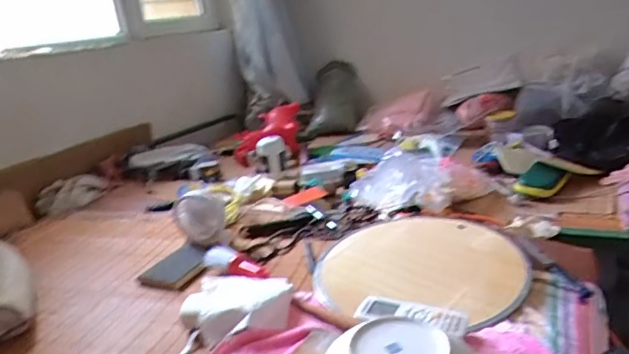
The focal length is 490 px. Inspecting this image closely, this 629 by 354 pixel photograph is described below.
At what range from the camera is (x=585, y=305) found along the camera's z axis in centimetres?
72.5

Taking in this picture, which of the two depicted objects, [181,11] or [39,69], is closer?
[39,69]

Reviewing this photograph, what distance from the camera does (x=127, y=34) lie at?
181.3cm

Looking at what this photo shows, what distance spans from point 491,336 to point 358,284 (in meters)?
0.215

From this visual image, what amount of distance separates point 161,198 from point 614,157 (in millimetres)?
1265

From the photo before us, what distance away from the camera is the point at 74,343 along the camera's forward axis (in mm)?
765

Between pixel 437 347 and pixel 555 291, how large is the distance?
331 millimetres

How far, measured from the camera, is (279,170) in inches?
57.86

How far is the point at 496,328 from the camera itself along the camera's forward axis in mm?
661

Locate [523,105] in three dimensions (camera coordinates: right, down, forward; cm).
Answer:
(71.5, -24.4, 166.5)

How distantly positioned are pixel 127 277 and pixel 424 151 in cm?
84.6

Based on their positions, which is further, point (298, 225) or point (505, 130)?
point (505, 130)

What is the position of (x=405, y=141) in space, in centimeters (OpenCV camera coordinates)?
(30.8, -12.0, 165.1)

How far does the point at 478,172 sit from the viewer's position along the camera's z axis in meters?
1.231

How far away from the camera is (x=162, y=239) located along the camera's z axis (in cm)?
111.7

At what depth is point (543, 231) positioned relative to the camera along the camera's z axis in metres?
1.012

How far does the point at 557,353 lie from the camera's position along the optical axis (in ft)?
2.041

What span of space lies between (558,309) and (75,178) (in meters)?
1.375

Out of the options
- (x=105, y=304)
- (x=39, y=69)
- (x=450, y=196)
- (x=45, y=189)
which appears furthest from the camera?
(x=39, y=69)

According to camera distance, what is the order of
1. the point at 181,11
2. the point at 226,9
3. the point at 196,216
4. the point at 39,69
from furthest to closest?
the point at 181,11
the point at 226,9
the point at 39,69
the point at 196,216

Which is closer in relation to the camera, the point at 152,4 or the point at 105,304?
the point at 105,304

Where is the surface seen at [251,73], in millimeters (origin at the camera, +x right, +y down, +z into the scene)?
(-267, -437, 2058)

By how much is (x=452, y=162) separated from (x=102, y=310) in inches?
32.26
